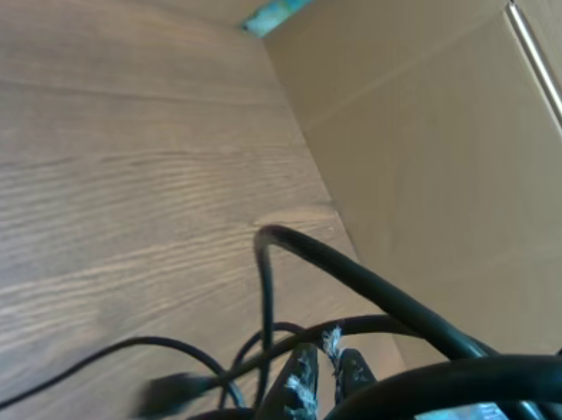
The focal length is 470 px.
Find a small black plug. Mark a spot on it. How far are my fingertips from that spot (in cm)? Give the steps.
Where the fingertips would meet: at (330, 369), depth ≈ 9.5 cm
Small black plug: at (169, 392), depth ≈ 48.9 cm
Forward = object depth - fingertip depth = 48.9 - 9.5 = 39.4 cm
Right of the fingertips ≈ -17.4 cm
Down from the fingertips ≈ 16.4 cm
Straight-line distance = √(forward² + right² + down²) = √(39.4² + (-17.4)² + 16.4²) = 46.1 cm
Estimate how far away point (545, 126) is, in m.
0.733
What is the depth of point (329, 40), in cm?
88.8
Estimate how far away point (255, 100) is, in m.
0.847
